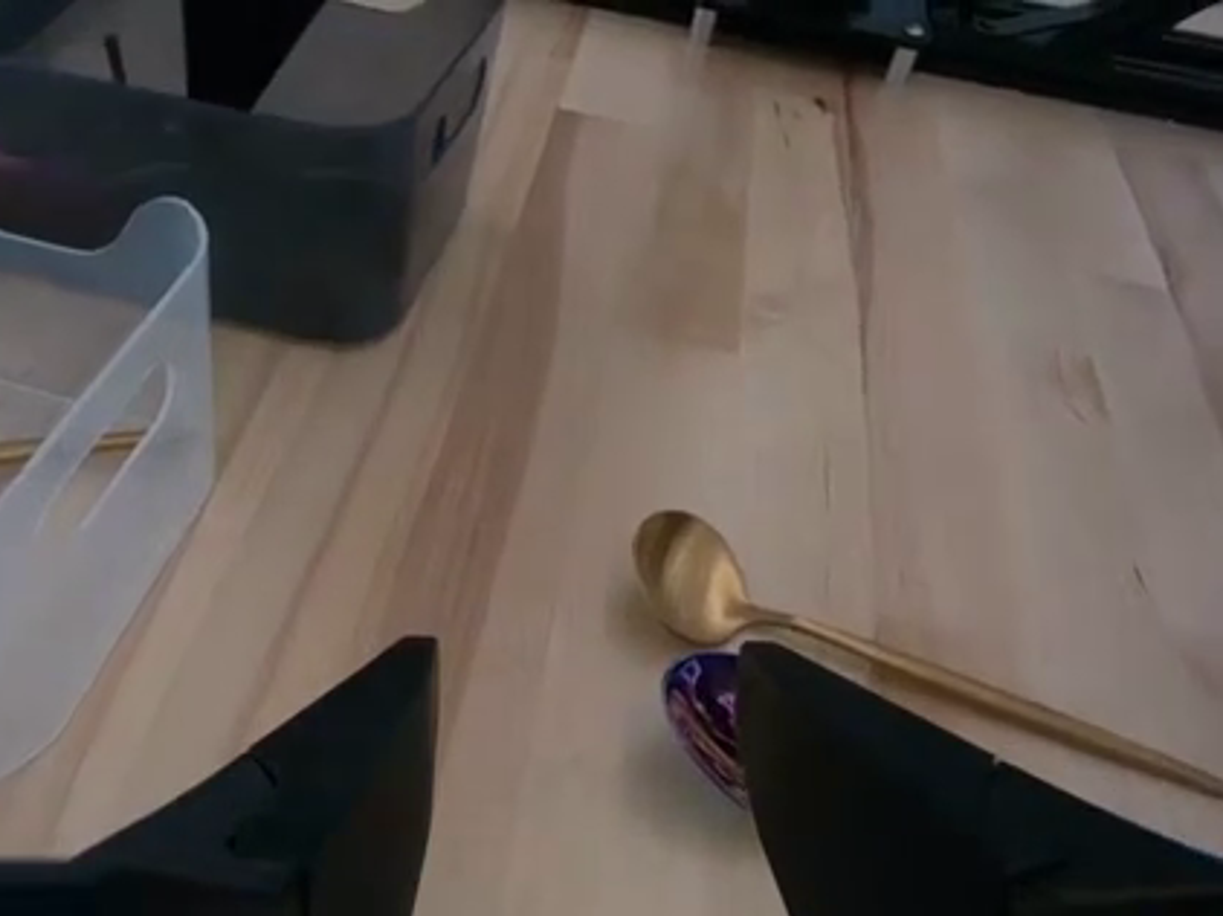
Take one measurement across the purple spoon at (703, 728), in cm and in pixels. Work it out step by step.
Physical size ≈ 2.9 cm
Opposite edges: (699, 653), (707, 777)
Size in the image = √((707 − 699)² + (777 − 653)²) = 124 px
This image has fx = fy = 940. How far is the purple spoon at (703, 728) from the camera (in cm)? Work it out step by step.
Depth = focal length × physical size / size in the image = 940 × 2.9 / 124 = 22.0 cm
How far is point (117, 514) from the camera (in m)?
0.221
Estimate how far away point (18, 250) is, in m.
0.292
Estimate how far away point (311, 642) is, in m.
0.251
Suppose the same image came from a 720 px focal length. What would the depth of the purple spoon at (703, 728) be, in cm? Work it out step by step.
Depth = focal length × physical size / size in the image = 720 × 2.9 / 124 = 16.8 cm
